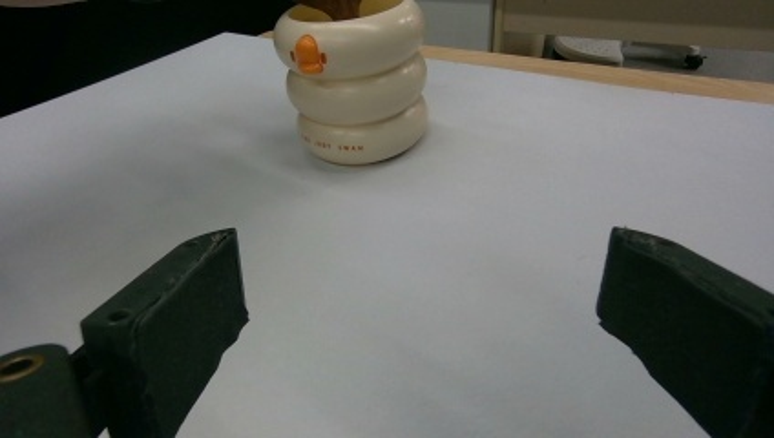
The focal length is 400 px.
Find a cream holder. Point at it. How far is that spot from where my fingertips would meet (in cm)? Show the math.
Where the fingertips would meet: pixel (417, 241), depth ≈ 11.2 cm
Cream holder: pixel (353, 59), depth ≈ 24.2 cm
Ahead = object depth − fingertip depth = 24.2 − 11.2 = 13.0 cm
Right of the fingertips ≈ -2.9 cm
Down from the fingertips ≈ -10.4 cm
Distance = √(ahead² + right² + down²) = √(13.0² + (-2.9)² + (-10.4)²) = 16.9 cm
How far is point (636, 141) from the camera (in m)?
0.284
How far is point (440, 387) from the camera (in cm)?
16.4
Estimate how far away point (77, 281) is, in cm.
23.4
